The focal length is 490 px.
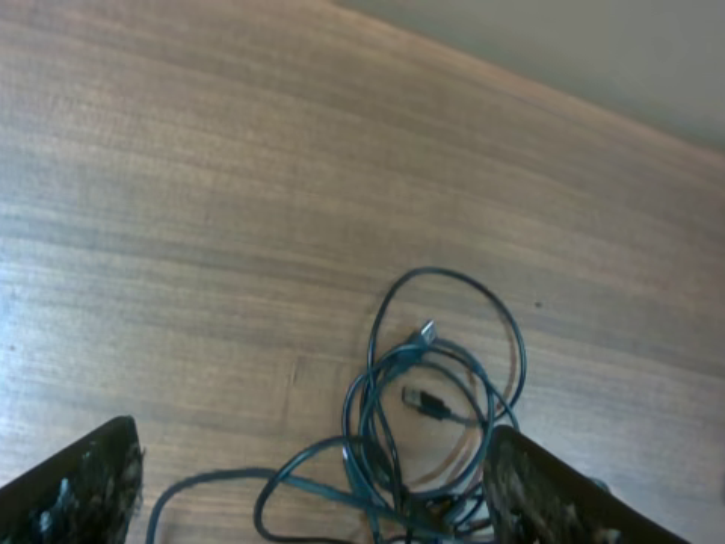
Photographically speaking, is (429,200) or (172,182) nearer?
(172,182)

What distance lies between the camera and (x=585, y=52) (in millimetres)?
433

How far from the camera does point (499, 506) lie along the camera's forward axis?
9.5 cm

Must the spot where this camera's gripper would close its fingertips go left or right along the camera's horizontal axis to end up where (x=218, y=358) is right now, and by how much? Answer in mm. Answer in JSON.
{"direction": "left", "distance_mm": 76}

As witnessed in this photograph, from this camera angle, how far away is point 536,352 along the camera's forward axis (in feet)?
1.218

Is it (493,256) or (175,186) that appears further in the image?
(493,256)

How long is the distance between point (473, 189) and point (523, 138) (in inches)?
3.07

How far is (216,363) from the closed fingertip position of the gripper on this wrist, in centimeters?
20.4

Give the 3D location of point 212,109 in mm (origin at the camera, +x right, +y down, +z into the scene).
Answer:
(-102, -110, 325)

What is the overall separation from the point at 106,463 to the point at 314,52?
35.1 cm

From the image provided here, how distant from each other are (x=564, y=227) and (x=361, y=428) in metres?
0.239

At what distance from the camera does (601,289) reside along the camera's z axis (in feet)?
1.354

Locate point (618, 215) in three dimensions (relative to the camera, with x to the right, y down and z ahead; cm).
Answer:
(22.1, -4.9, 44.4)

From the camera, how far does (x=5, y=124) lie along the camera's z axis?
0.890ft

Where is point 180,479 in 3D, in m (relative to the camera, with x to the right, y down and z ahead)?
(-0.100, 0.114, 0.259)

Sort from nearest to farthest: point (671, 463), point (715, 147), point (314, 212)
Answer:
point (314, 212), point (671, 463), point (715, 147)

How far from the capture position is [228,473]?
0.269 meters

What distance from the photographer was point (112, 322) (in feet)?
0.873

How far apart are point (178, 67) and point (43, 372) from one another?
21.4 centimetres

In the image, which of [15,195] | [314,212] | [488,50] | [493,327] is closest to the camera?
[15,195]

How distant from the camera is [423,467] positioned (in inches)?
12.36

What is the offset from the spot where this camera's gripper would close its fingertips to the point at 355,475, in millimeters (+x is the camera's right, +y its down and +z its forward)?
(5, 88, 200)

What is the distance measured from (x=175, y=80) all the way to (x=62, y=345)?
186 mm

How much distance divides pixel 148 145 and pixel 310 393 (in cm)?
18.7

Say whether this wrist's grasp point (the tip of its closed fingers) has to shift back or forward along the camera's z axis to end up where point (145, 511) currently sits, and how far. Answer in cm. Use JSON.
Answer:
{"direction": "forward", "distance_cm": 15.3}

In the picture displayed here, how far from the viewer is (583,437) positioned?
0.367 meters
